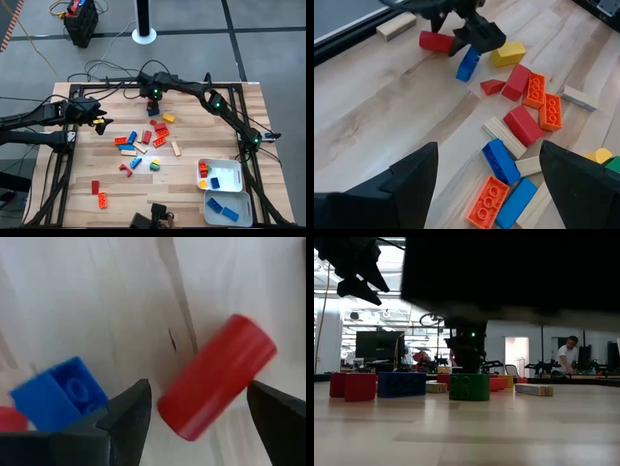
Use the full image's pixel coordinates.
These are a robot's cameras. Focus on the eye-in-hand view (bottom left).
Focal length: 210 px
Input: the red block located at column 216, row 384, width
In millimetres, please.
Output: Somewhere near 27mm.
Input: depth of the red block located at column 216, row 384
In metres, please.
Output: 0.095m.
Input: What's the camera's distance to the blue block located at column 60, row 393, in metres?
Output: The camera is 0.088m from the blue block located at column 60, row 393.
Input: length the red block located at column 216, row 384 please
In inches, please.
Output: Looks like 2.4in.
